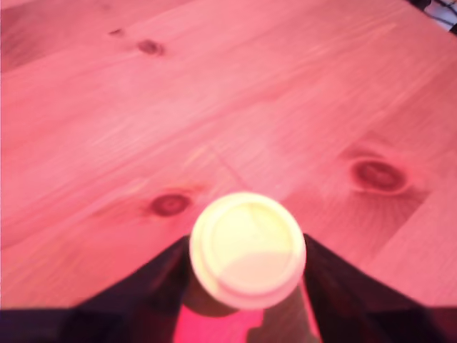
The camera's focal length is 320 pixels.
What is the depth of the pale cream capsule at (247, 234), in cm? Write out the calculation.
Physical size ≈ 3.4 cm
Opposite edges: (247, 193), (247, 309)
Size in the image = 309 − 193 = 116 px
Depth = focal length × physical size ÷ size in the image = 320 × 3.4 ÷ 116 = 9.4 cm
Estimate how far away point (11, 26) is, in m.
0.176
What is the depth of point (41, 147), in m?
0.145
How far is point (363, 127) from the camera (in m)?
0.181
